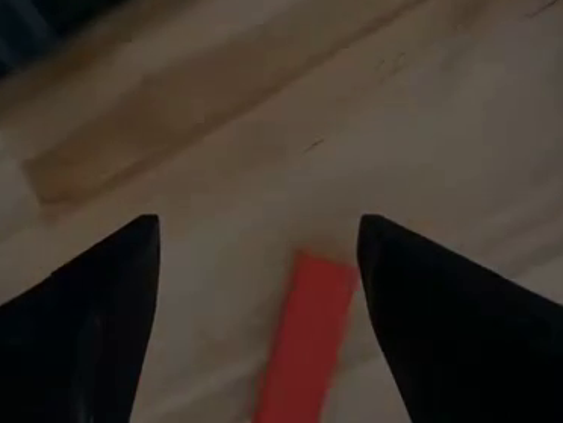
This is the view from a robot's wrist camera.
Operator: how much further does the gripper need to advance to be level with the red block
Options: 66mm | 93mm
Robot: 66mm
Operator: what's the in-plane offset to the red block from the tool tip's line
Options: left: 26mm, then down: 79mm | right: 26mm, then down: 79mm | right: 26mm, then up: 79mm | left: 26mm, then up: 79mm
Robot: right: 26mm, then down: 79mm
